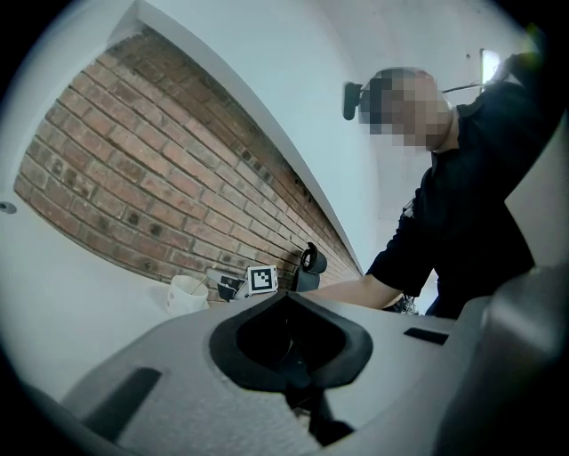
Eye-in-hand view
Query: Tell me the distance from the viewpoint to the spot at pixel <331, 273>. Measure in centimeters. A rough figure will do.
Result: 151 centimeters.
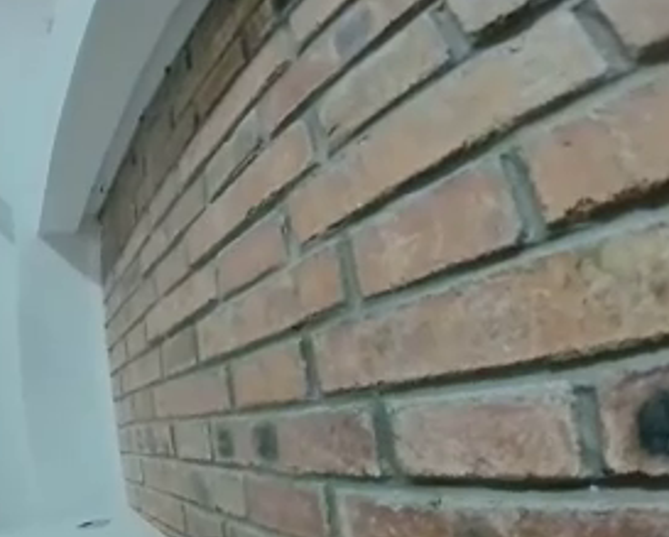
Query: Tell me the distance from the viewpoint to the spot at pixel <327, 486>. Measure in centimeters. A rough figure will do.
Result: 25 centimeters.
